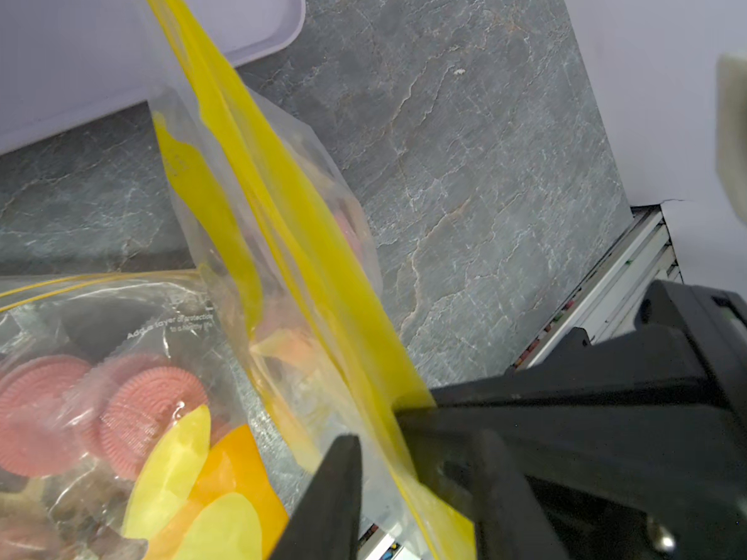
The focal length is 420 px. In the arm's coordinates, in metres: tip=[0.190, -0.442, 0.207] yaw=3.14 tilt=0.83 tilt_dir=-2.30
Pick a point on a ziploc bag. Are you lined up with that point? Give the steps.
Ziploc bag: at (27, 445)
Spot straight below the gripper: (223, 348)
Error right in the picture ≈ -0.078 m
Error up in the picture ≈ -0.025 m
Picture right, in the arm's axes = (cos(yaw), sin(yaw)) = (cos(3.14), sin(3.14)) = (-1.000, 0.002)
Picture up, in the arm's axes = (-sin(yaw), cos(yaw)) = (-0.002, -1.000)
Move = error right * picture right + error up * picture up = -0.078 * (-1.000, 0.002) + (-0.025) * (-0.002, -1.000) = (0.078, 0.025) m
New position = tip + move = (0.190, -0.442) + (0.078, 0.025) = (0.268, -0.417) m
Distance to move = sqrt(0.078^2 + 0.025^2) = 0.082 m
Lined up (within 0.02 m)? 0.082 >= 0.02, so no
